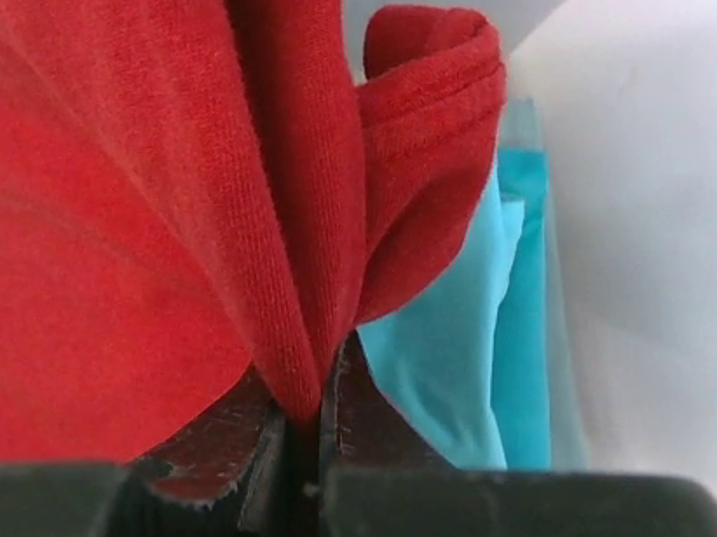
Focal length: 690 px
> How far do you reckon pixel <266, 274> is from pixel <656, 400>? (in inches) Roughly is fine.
14
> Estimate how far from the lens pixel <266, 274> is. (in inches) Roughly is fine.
4
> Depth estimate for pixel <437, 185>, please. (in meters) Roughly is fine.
0.13
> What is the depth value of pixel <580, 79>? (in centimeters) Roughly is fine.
41
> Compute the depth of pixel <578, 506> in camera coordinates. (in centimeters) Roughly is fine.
3
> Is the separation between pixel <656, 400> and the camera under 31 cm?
No
